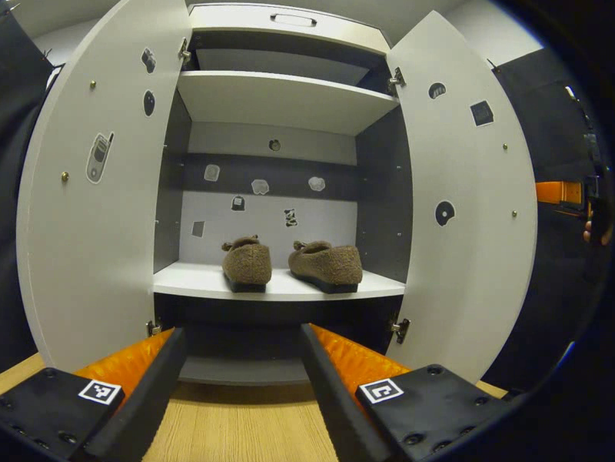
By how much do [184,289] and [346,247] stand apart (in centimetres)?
28.3

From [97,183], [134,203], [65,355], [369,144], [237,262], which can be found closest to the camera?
[65,355]

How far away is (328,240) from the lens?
0.723 m

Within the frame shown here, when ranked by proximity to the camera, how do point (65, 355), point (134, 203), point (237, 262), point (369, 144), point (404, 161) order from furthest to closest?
point (369, 144) → point (404, 161) → point (237, 262) → point (134, 203) → point (65, 355)

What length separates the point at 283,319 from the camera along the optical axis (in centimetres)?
68.4

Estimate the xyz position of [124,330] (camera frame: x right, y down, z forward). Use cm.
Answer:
(-22.0, 15.3, 22.6)

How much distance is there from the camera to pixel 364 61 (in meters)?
0.518

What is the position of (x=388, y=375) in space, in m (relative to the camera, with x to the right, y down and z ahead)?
(0.043, 0.075, 0.092)

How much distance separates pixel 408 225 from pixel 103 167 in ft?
1.748

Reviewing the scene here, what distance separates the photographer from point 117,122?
0.179m

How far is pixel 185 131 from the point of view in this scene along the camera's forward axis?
0.550 metres

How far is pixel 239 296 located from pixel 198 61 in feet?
2.362

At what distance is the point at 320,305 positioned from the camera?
2.343 feet

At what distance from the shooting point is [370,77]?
1.833ft

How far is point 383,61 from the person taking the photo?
1.591 feet

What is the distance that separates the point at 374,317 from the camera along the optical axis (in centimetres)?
56.7

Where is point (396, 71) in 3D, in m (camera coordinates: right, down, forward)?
(0.243, -0.405, 0.437)

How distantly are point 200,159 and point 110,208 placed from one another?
0.469 m

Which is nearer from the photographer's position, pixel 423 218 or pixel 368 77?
pixel 423 218

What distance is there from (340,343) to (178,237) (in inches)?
23.33

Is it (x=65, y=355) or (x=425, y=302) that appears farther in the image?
(x=425, y=302)

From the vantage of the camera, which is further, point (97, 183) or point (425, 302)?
point (425, 302)

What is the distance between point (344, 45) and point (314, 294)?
0.655m
